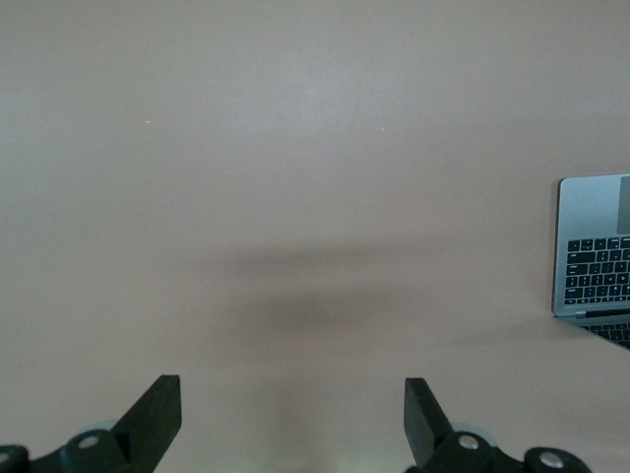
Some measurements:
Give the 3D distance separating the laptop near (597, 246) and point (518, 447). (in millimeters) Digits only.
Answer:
350
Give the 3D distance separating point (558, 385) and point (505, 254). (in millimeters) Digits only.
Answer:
239
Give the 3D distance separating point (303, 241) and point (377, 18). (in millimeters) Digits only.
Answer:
318
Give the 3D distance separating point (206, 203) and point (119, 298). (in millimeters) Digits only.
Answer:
203
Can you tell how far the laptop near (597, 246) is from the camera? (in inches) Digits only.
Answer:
21.9
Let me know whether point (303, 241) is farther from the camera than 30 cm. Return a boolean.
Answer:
True
